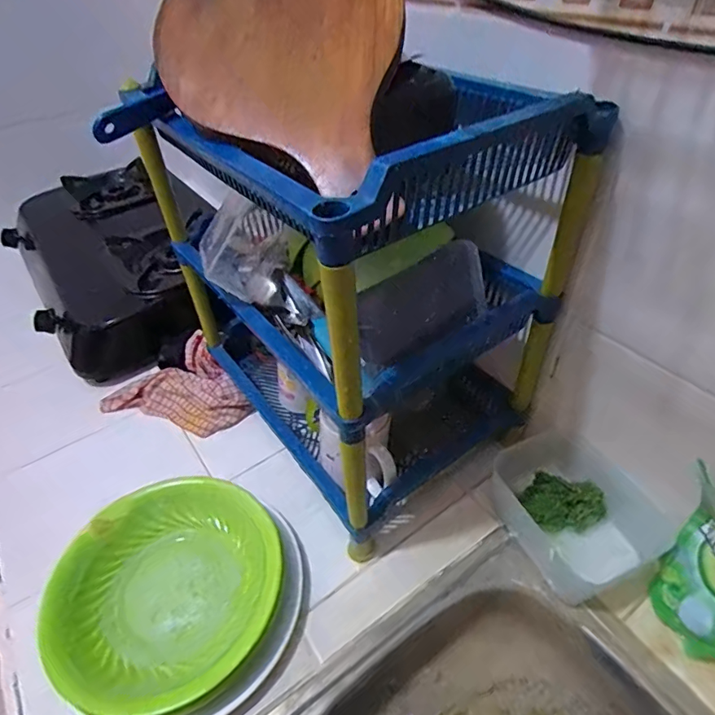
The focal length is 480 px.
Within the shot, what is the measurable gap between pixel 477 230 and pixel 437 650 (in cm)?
47.3

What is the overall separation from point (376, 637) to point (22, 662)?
0.36 meters

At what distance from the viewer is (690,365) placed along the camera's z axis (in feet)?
1.40

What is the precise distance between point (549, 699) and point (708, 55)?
50.1cm

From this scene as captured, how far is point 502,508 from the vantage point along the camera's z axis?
572 mm

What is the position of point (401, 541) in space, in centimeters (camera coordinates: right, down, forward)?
(5.1, 21.5, 56.2)

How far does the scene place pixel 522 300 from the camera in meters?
0.47

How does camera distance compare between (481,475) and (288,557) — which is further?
(481,475)

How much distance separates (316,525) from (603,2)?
0.56 m

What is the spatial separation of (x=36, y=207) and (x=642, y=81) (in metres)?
1.20

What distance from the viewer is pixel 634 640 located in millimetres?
489

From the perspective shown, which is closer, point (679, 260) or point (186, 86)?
point (186, 86)

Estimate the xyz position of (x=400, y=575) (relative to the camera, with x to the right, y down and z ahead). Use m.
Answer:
(0.047, 0.240, 0.532)

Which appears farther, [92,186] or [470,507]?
[92,186]

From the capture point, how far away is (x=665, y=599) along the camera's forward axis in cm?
48.4

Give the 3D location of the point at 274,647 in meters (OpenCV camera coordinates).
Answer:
(-0.079, 0.272, 0.453)

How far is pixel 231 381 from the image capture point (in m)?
0.69

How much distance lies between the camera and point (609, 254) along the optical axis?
438 millimetres

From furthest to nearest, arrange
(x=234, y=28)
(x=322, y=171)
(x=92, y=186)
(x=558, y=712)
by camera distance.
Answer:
(x=92, y=186) → (x=558, y=712) → (x=234, y=28) → (x=322, y=171)

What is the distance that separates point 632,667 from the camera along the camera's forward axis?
0.47m

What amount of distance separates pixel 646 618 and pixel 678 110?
477mm

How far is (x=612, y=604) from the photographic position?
506 millimetres

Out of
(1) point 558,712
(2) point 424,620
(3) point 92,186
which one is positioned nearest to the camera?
(1) point 558,712
